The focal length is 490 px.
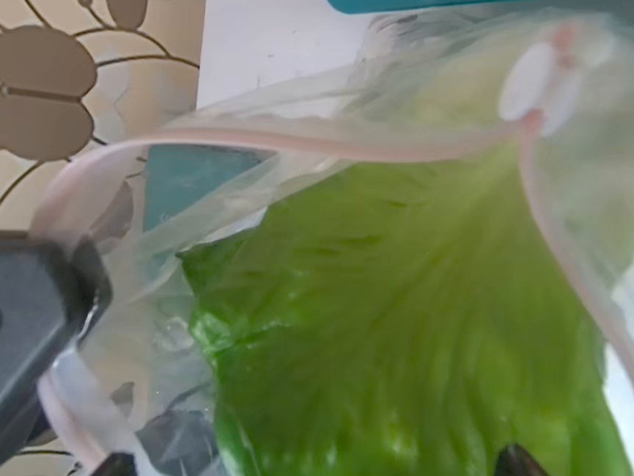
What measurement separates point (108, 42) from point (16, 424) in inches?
24.08

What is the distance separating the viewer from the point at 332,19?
1.423 ft

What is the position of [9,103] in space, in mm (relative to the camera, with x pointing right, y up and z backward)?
(-374, 154, -580)

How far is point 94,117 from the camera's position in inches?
25.30

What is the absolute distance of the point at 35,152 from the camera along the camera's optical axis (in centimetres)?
61.1

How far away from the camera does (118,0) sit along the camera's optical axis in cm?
62.4

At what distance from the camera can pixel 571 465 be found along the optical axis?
0.129m

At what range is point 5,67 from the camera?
0.567 meters

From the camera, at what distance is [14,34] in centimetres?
56.3

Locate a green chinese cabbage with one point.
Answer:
(389, 342)

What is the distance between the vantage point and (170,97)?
0.700 meters

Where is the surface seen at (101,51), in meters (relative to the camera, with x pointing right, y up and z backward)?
(-0.284, 0.231, -0.628)
